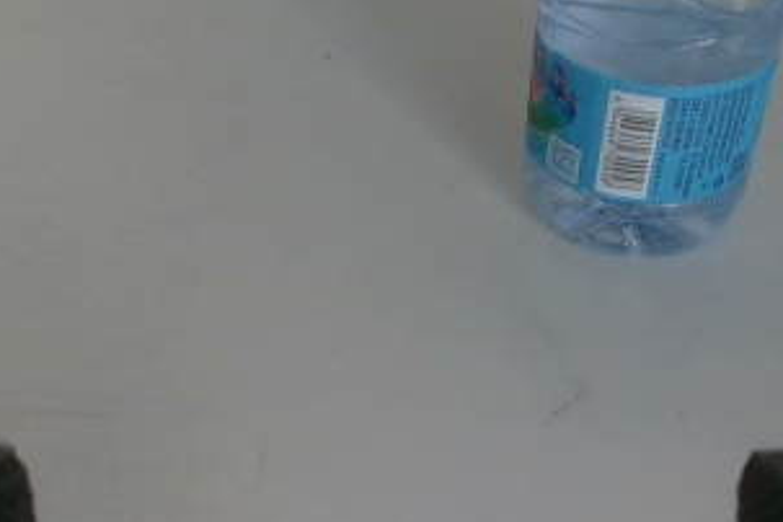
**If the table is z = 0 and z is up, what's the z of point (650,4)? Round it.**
Approx. 0.09 m.

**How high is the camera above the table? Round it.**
Approx. 0.23 m.

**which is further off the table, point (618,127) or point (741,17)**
Point (741,17).

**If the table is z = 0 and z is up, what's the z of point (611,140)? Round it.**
Approx. 0.05 m.

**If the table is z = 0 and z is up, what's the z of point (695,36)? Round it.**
Approx. 0.08 m.

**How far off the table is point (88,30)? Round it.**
Approx. 0.00 m.

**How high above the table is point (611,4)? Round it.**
Approx. 0.08 m.

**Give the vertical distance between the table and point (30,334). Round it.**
Approx. 0.00 m.

